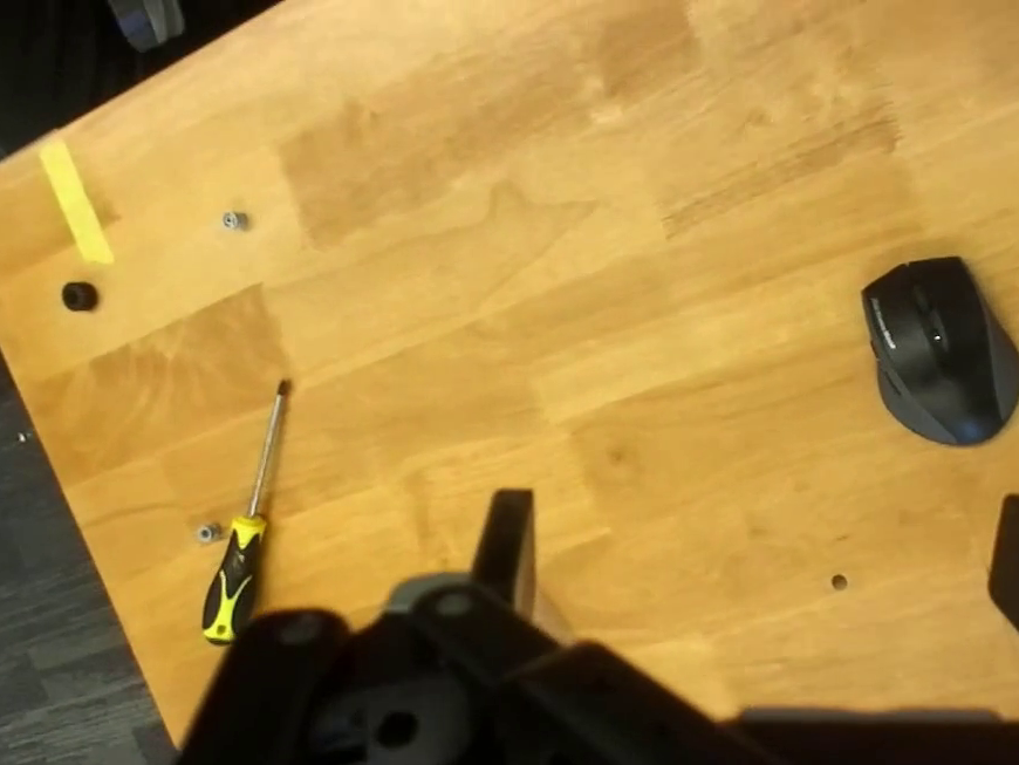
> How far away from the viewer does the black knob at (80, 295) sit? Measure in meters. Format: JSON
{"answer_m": 0.609}
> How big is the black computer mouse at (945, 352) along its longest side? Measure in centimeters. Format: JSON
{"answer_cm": 10.4}
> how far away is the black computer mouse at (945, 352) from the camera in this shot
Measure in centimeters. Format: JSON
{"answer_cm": 44.4}
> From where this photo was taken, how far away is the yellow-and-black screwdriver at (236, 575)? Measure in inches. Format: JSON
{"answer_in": 23.5}
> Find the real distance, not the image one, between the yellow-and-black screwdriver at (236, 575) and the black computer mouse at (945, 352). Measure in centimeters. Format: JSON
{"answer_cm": 47.9}
